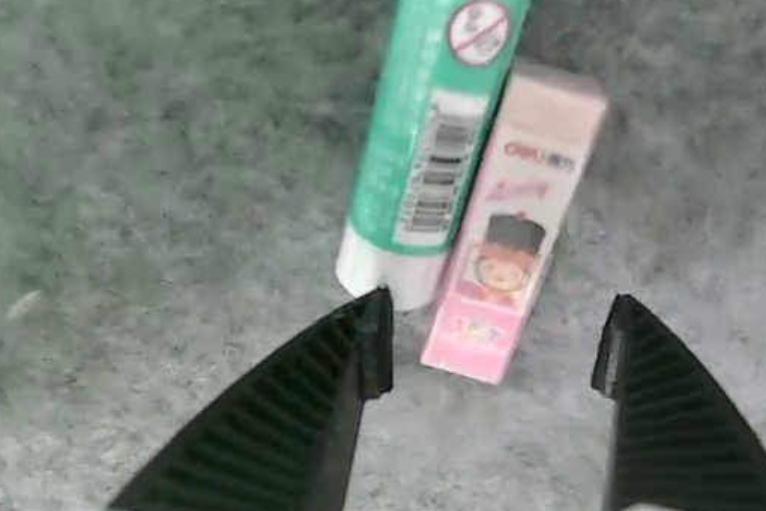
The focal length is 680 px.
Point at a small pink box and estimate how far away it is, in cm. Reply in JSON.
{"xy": [551, 111], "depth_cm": 11.0}
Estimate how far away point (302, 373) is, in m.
0.105
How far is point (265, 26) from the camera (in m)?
0.121
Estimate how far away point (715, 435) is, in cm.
9.3
